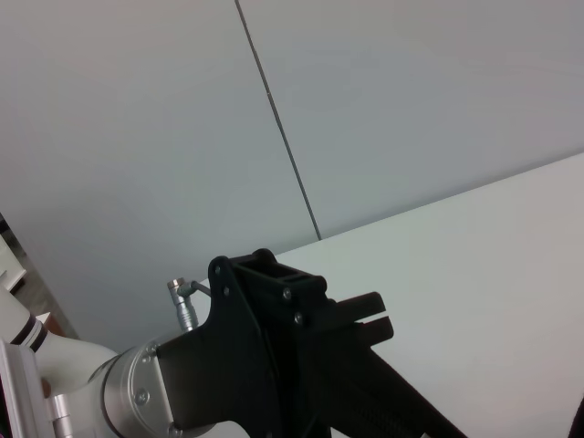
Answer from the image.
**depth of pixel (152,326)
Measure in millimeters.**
Pixel (152,326) sits about 838 mm away.

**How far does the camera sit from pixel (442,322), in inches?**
Roughly 20.8 in from the viewpoint.

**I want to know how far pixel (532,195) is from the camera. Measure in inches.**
The camera is 26.7 in from pixel (532,195).

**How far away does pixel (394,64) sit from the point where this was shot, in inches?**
It's 27.0 in away.

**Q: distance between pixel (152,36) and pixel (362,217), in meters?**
About 0.359 m, straight-line.

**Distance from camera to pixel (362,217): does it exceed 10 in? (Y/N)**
Y

